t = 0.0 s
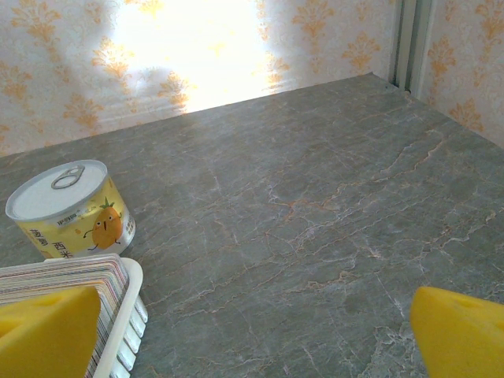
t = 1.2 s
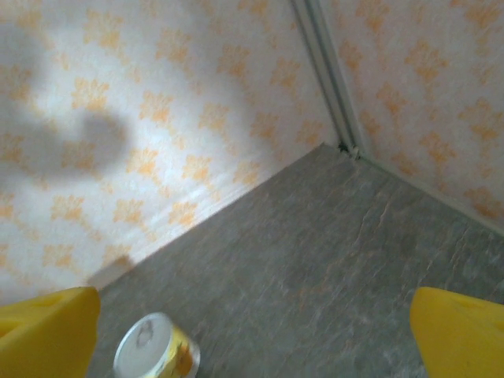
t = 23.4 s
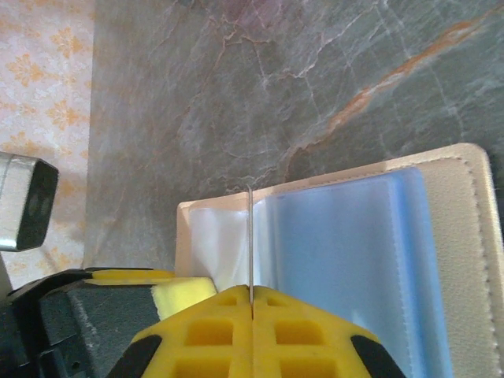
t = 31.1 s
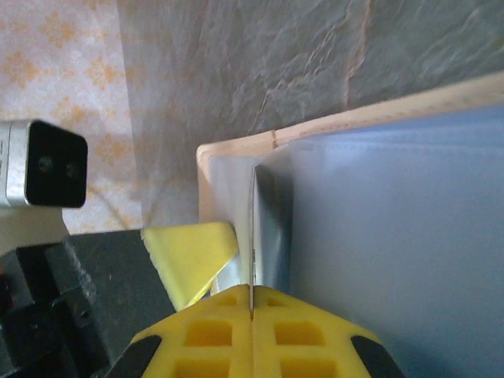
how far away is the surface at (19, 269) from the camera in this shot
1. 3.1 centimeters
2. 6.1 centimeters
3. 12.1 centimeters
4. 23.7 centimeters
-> 3
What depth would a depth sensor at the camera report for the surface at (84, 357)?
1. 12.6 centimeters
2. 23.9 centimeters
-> 1
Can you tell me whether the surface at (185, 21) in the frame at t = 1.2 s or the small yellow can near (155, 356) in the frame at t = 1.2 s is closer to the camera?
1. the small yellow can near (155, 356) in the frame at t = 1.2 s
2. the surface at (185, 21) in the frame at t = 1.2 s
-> 1
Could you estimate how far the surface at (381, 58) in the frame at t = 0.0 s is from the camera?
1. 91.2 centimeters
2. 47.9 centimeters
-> 2
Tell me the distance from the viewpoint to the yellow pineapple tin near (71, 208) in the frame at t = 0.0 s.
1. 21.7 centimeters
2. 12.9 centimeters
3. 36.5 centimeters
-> 1
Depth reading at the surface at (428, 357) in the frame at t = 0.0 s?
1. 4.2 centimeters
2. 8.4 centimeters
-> 2
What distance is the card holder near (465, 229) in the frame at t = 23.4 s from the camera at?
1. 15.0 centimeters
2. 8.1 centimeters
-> 2
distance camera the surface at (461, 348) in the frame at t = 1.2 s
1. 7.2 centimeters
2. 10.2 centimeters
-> 1
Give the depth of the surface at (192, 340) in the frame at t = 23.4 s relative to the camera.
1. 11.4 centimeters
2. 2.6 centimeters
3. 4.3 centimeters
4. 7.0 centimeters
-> 4
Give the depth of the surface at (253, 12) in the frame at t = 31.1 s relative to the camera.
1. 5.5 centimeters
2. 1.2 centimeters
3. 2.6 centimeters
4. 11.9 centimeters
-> 4
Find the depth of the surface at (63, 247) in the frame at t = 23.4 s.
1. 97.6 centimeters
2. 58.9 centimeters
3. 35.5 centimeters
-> 2
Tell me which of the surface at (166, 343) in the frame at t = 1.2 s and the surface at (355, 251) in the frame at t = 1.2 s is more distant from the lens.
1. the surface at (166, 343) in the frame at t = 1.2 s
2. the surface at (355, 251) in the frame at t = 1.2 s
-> 2
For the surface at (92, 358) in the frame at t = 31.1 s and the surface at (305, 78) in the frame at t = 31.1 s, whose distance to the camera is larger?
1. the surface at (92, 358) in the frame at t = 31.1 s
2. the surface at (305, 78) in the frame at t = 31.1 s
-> 1
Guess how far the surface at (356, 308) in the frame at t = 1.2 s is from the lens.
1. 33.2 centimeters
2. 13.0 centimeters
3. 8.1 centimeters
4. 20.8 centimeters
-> 1
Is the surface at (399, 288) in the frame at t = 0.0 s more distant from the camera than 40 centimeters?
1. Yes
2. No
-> 2
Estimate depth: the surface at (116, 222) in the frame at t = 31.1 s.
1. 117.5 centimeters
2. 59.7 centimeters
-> 2
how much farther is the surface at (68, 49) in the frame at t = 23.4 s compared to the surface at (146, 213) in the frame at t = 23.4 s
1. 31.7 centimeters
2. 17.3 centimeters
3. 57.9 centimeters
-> 1
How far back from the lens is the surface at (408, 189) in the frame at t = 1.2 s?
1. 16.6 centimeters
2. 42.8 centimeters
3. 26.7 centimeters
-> 2
